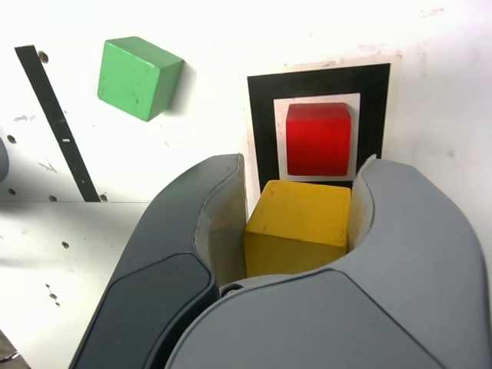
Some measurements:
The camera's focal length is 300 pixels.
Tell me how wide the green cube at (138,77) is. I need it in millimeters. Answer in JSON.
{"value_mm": 55}

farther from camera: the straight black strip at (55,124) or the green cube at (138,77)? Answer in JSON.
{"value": "straight black strip"}

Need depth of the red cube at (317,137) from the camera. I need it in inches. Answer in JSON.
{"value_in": 7.5}

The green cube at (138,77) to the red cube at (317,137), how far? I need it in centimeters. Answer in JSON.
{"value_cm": 12.3}

